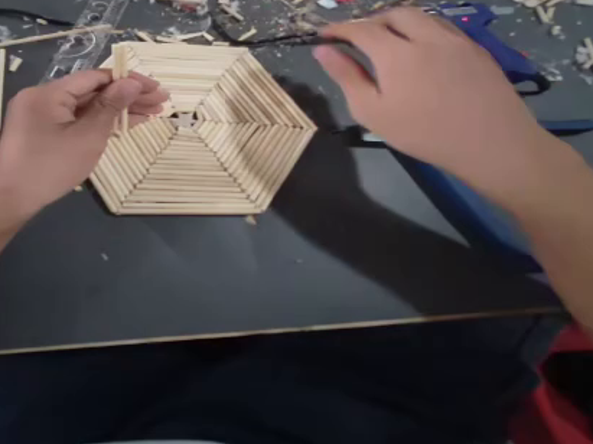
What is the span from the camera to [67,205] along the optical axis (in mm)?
302

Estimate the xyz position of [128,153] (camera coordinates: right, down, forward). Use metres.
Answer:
(-0.113, -0.058, 0.307)

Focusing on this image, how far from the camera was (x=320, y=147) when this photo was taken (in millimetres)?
367

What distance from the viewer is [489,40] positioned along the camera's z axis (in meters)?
0.388

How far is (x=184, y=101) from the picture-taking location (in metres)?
0.325

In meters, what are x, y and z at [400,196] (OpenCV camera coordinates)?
(0.072, -0.028, 0.378)

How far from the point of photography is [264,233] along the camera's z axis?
1.132 feet

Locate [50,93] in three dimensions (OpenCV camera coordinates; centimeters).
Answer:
(-13.4, -8.9, 22.3)

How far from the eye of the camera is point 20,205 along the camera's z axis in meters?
0.230

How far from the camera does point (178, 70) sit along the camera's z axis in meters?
0.325

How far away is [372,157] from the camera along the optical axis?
36.9cm

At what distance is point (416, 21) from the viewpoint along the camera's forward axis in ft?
0.862
